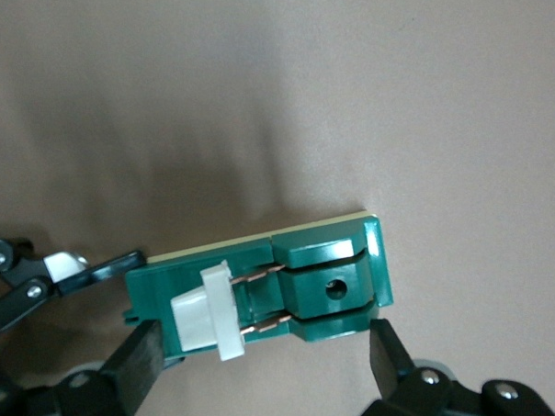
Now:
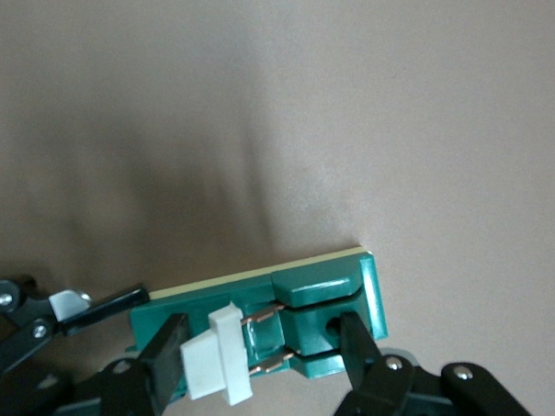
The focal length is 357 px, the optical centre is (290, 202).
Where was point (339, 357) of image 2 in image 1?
[340, 322]
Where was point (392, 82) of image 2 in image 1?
[400, 33]
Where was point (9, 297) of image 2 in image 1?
[3, 257]
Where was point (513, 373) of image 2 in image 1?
[526, 343]
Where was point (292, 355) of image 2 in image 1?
[290, 318]
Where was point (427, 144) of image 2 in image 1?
[438, 101]
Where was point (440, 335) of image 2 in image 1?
[449, 304]
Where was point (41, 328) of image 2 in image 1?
[36, 288]
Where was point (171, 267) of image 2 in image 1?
[169, 232]
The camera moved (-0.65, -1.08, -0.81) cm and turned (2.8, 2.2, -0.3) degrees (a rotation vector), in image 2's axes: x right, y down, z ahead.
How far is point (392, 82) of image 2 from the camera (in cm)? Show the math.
Match in image 1: (400, 33)
Lens distortion: small
With the camera's turn undone = (400, 33) rotated by (-2.8, -2.2, 0.3) degrees = (384, 56)
Parallax in y = 56 − 82 = -26 px
Pixels from centre = 56 − 202 = -146 px
Depth = (focal length × move down − pixels from centre × move ahead) / parallax = (357 × (-1.08) − (-146) × (-0.81)) / (-26) = (-385.56 − 118.26) / (-26) = -503.82 / (-26) = 19.4 cm
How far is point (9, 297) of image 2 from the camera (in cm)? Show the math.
Match in image 1: (3, 257)
Lens distortion: small
With the camera's turn undone = (3, 257) rotated by (-2.8, -2.2, 0.3) degrees = (-23, 276)
Parallax in x = -23 − 9 = -32 px
Pixels from centre = -23 − 290 = -313 px
Depth = (focal length × move right − pixels from centre × move ahead) / parallax = (357 × (-0.65) − (-313) × (-0.81)) / (-32) = (-232.05 − 253.53) / (-32) = -485.58 / (-32) = 15.2 cm
